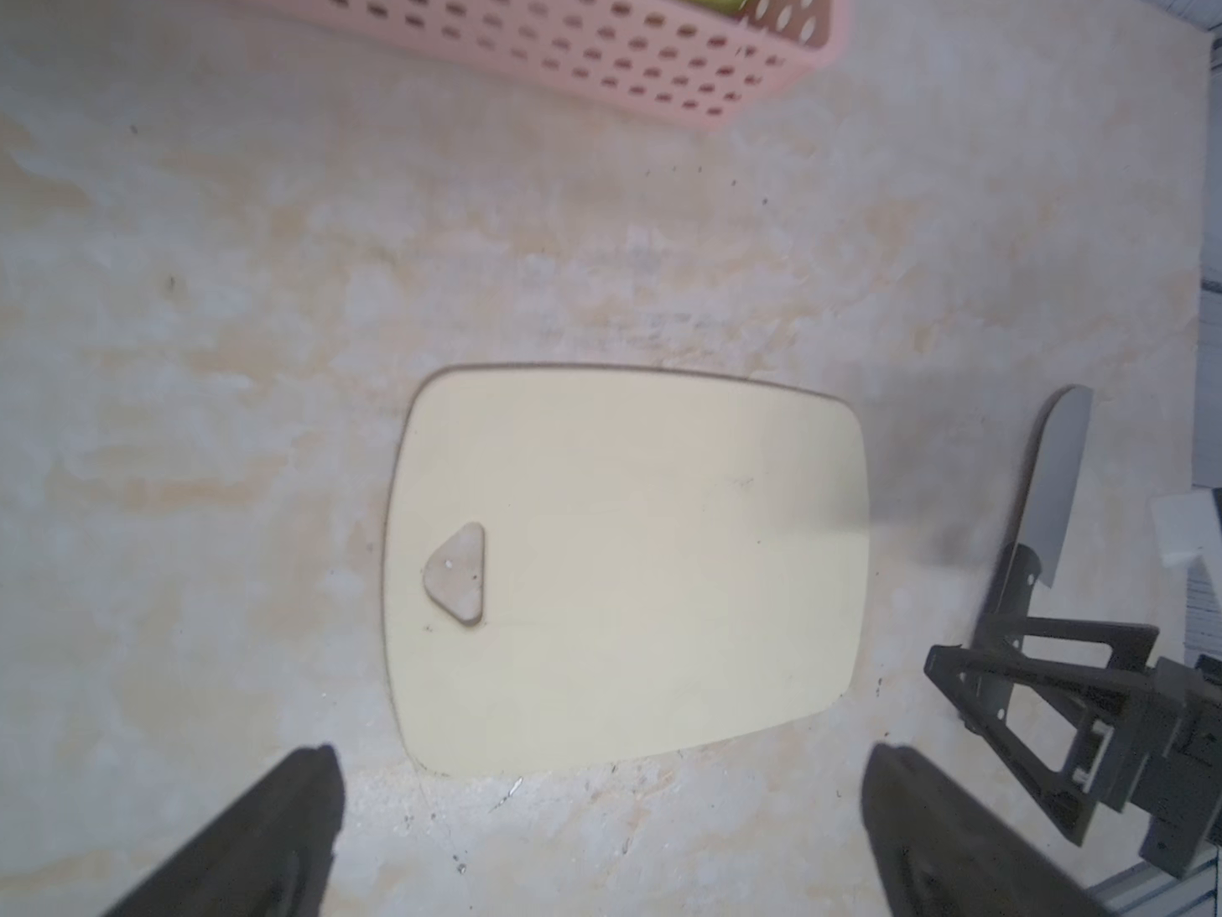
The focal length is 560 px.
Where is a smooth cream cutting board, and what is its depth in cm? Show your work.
Position in the image: (664, 499)
Edge pixels: (626, 370), (626, 757)
Size in pixels = 757 - 370 = 387 px
Physical size ≈ 19.4 cm
Distance from the camera = focal length · physical size / size in pixels = 560 · 19.4 / 387 = 28.1 cm
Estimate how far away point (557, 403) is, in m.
0.281
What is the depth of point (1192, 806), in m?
0.200
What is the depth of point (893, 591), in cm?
37.8
